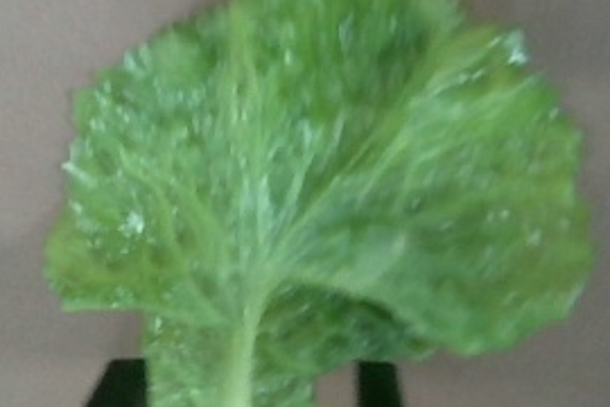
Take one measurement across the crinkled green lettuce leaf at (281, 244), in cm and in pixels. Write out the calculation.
True size ≈ 10.4 cm
Edges: (96, 82), (410, 358)
Size in the image = sqrt((410 - 96)^2 + (358 - 82)^2) = 418 px
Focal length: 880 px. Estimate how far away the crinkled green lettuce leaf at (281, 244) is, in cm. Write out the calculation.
Distance from the camera = focal length * true size / size in the image = 880 * 10.4 / 418 = 21.9 cm
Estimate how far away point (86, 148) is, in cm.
21.7
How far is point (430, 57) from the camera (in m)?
0.201
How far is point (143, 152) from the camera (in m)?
0.212
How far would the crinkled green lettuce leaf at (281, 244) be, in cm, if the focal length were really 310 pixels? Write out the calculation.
Distance from the camera = focal length * true size / size in the image = 310 * 10.4 / 418 = 7.7 cm
